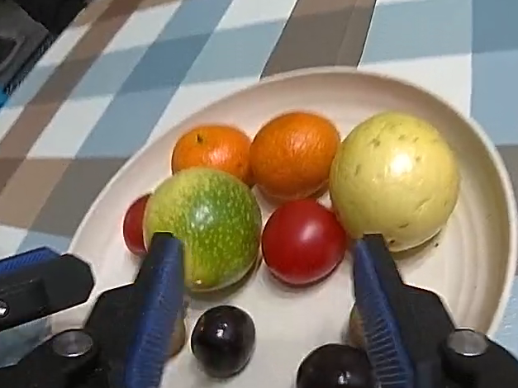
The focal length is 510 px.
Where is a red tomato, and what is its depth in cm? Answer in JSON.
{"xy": [301, 236], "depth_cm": 19.3}
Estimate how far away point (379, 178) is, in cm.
17.5
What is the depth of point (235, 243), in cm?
19.7
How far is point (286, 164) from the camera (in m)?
0.219
